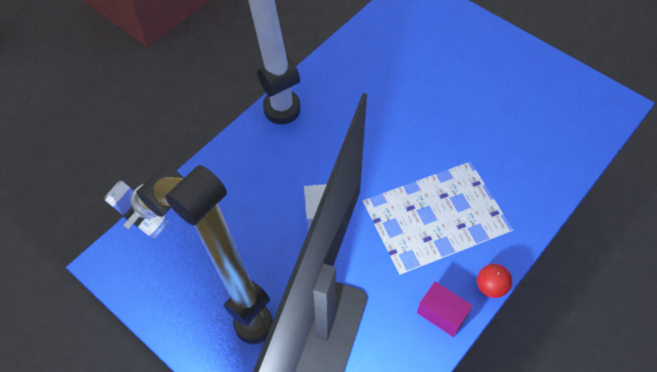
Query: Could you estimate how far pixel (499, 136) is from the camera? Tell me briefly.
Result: Its depth is about 1.69 m.
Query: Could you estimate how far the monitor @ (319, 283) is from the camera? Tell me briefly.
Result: Its depth is about 1.19 m.
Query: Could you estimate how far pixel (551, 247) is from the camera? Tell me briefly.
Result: Its depth is about 2.19 m.
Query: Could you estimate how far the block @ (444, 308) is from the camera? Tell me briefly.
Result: Its depth is about 1.39 m.
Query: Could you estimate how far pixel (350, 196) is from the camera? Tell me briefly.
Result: Its depth is about 1.33 m.
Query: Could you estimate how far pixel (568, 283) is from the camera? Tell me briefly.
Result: Its depth is about 2.13 m.
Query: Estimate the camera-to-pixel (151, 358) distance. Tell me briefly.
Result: 2.01 m from the camera.
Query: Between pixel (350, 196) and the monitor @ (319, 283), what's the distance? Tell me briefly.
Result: Around 0.22 m, point to point.
